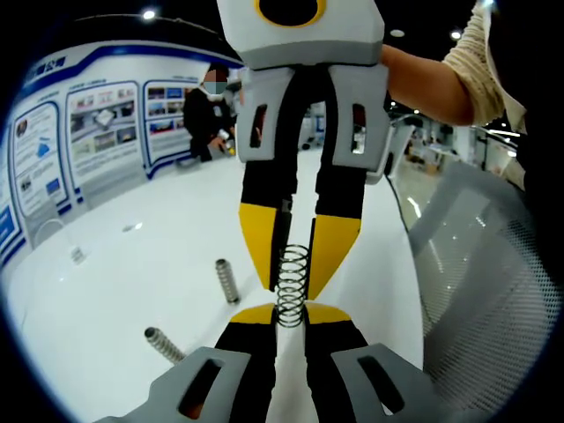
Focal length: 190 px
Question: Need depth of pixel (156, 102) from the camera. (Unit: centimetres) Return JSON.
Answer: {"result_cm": 155.6}

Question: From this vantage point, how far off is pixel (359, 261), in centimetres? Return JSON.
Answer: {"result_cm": 24.1}

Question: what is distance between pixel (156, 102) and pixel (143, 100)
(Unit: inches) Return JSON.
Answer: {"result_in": 7.9}

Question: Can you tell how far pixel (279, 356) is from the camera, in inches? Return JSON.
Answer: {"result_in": 5.2}

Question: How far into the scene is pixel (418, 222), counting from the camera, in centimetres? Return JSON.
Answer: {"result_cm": 27.0}

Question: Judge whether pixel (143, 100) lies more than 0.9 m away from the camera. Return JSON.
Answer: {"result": true}

